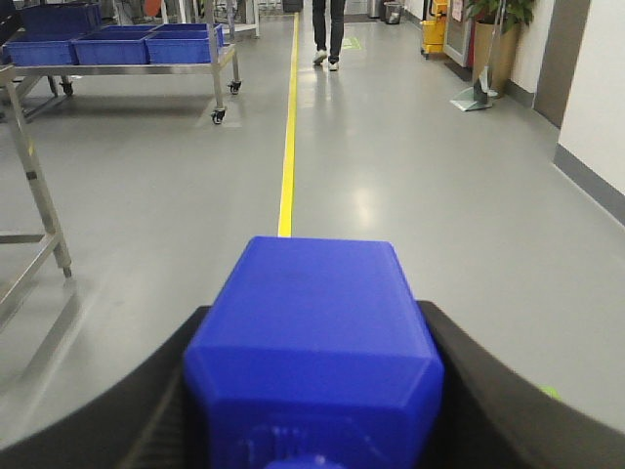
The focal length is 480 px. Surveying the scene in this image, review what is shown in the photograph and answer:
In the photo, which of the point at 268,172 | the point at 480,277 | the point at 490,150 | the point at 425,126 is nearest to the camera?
the point at 480,277

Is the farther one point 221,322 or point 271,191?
point 271,191

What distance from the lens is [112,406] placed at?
3.02 inches

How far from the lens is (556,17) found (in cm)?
304.0

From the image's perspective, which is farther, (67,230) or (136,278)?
(67,230)

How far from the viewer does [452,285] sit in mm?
1738

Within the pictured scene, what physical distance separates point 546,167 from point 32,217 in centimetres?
257.7

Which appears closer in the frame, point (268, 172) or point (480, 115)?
point (268, 172)

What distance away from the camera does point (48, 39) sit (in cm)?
339.0

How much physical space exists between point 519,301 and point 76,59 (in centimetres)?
307.5

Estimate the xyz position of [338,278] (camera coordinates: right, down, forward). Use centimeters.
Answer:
(0.6, 1.4, 11.2)

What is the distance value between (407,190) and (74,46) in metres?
2.373

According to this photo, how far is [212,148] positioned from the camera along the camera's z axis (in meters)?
2.937

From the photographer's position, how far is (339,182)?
2.499m

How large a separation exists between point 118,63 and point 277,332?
3.525m

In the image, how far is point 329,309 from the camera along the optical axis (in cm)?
9.9

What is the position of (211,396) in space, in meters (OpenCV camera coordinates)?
(-0.016, 0.029, 0.079)

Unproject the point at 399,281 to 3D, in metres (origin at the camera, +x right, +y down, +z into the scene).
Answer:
(0.021, 0.015, 0.114)

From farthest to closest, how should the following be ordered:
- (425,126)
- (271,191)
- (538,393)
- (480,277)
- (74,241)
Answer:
(425,126), (271,191), (74,241), (480,277), (538,393)

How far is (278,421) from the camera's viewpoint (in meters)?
0.078

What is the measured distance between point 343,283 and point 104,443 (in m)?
0.058

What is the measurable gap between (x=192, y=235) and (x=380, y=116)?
1.832 metres

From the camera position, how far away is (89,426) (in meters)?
0.071
